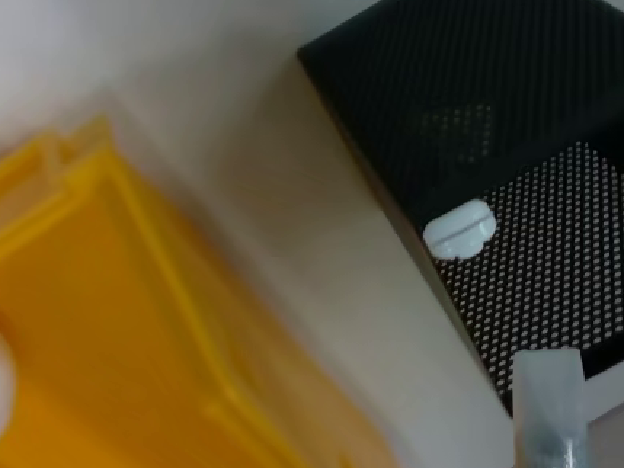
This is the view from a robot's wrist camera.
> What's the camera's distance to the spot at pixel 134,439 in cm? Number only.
34.2
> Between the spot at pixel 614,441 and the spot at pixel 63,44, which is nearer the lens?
spot at pixel 63,44
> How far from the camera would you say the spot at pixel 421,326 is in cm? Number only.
35.1
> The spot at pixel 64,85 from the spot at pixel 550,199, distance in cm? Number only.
15.1
